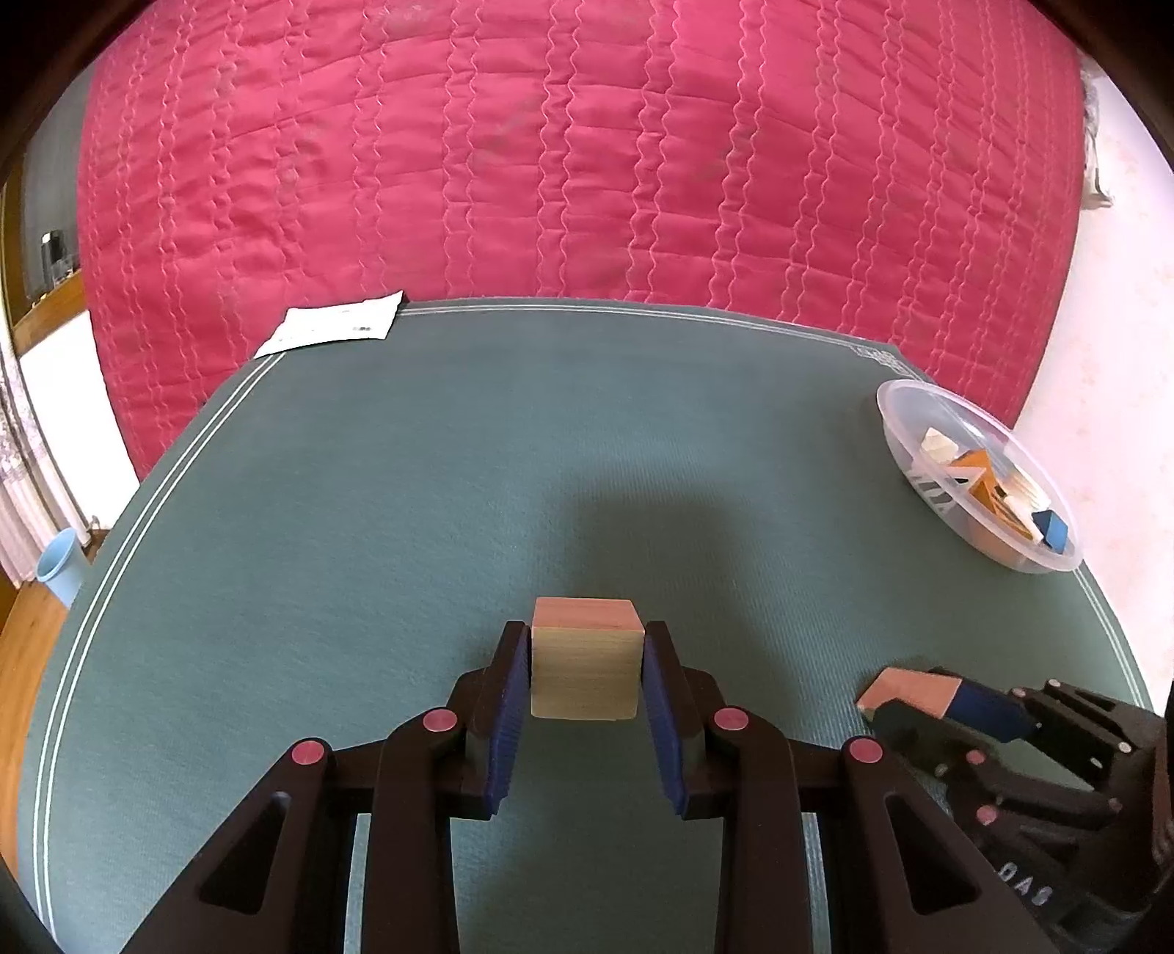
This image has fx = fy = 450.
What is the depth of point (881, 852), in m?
0.040
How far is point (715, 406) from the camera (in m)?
0.309
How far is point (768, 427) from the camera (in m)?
0.295
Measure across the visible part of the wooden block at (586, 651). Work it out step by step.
True size ~ 3.4 cm
Endpoints: (584, 719), (588, 598)
Size in pixels = sqrt((588 - 584)**2 + (719 - 598)**2) = 121 px
